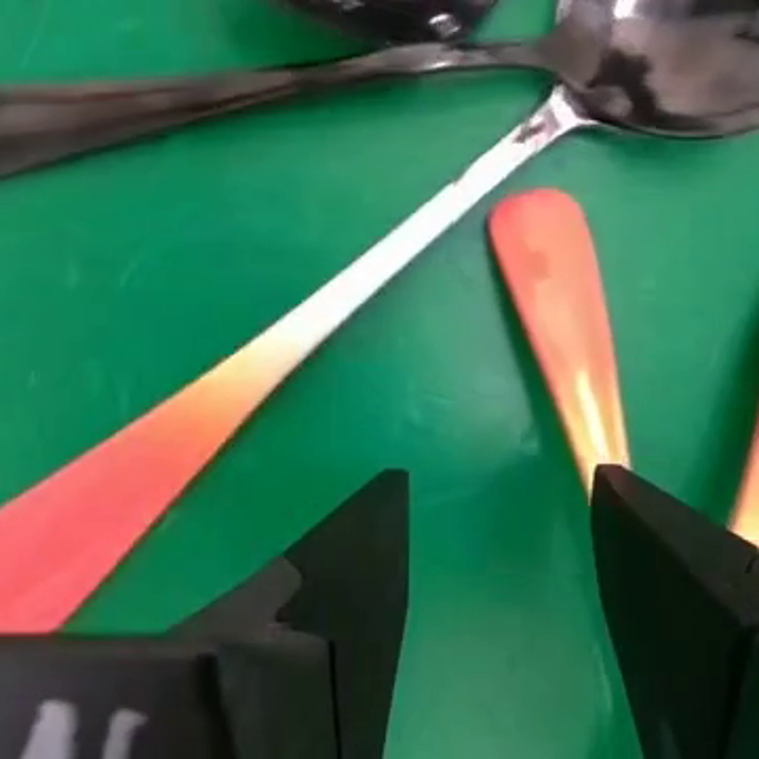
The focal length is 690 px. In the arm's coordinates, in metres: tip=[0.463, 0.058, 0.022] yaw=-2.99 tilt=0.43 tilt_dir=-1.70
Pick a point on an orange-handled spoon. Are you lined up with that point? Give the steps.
Orange-handled spoon: pixel (563, 361)
Where the gripper would land: (472, 489)
Offset right in the image ≈ 0.015 m
Offset up in the image ≈ 0.023 m
Image right, in the arm's axes = (cos(yaw), sin(yaw)) = (cos(-2.99), sin(-2.99)) = (-0.989, -0.151)
Image up, in the arm's axes = (-sin(yaw), cos(yaw)) = (0.151, -0.989)
Move = offset right · image right + offset up · image up = 0.015 · (-0.989, -0.151) + 0.023 · (0.151, -0.989) = (-0.011, -0.025) m
Target = tip + move = (0.463, 0.058) + (-0.011, -0.025) = (0.452, 0.033) m
Length of the move = √((-0.011)² + (-0.025)²) = 0.027 m
Lined up (within 0.02 m)? 0.027 ≥ 0.02, so no
